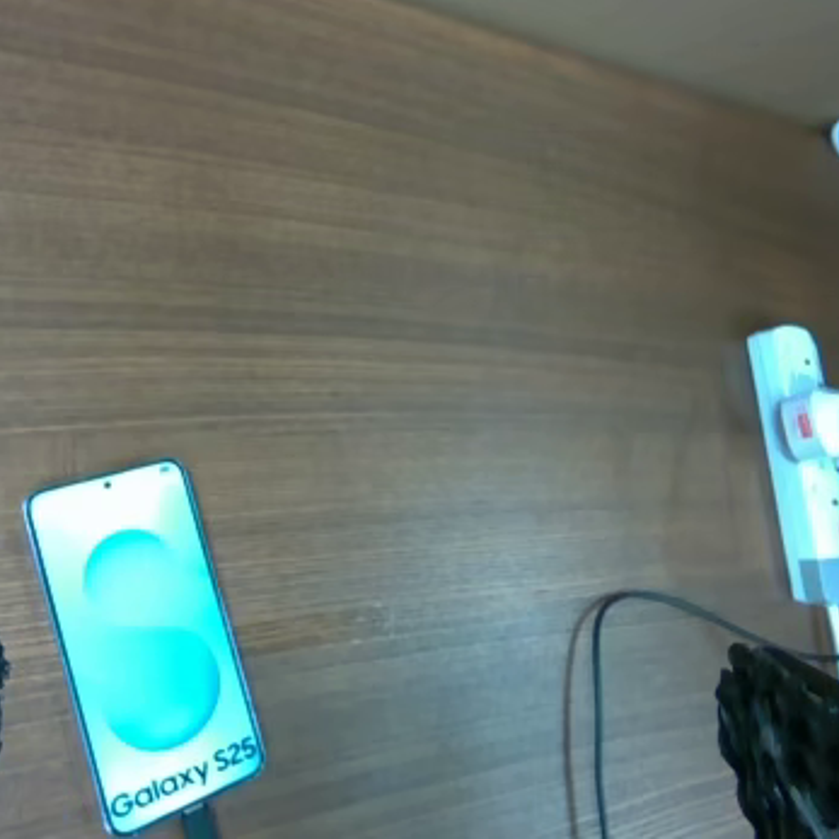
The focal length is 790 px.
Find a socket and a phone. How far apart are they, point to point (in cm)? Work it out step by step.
Socket: at (816, 521), depth ≈ 55.5 cm
Phone: at (139, 612), depth ≈ 33.4 cm
Difference in the image plane ≈ 41.6 cm
Depth difference = 55.5 - 33.4 = 22.1 cm
Distance = sqrt(difference in the image plane^2 + depth difference^2) = sqrt(41.6^2 + 22.1^2) = 47.1 cm
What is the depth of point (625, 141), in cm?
58.2
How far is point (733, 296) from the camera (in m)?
0.606
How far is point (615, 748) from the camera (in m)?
0.452
